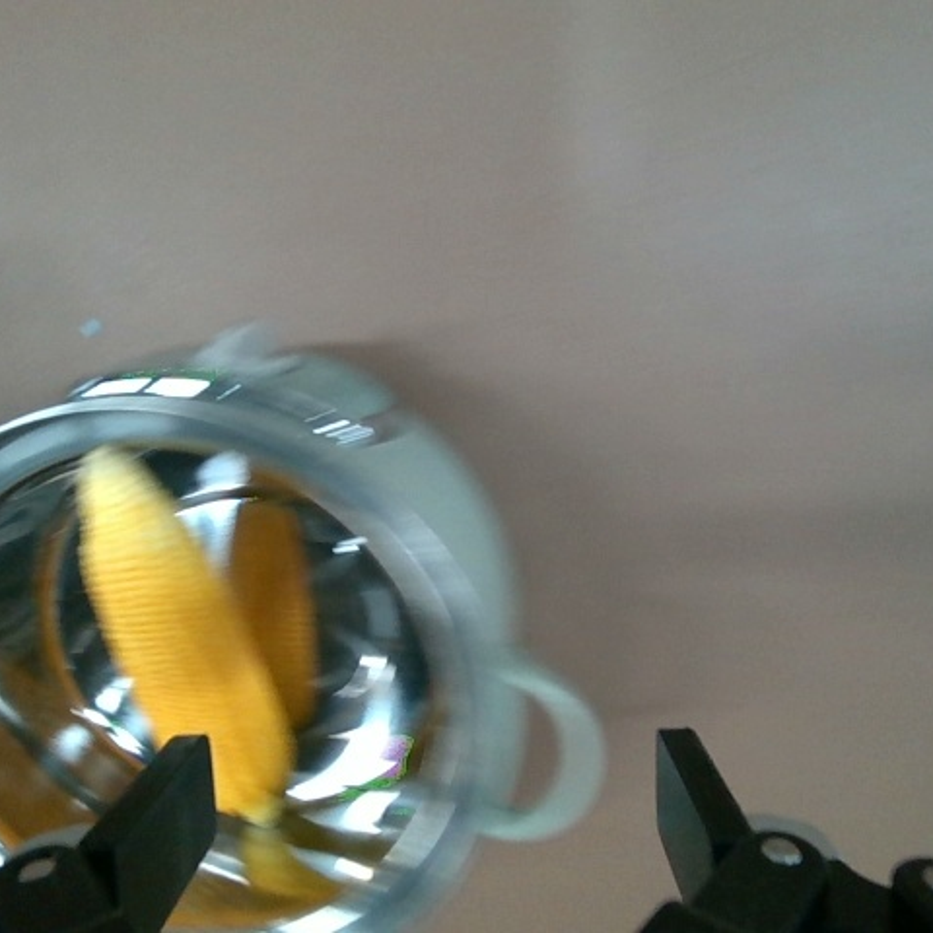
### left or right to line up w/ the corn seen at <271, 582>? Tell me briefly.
Left!

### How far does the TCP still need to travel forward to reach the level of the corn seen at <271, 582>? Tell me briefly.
14cm or so.

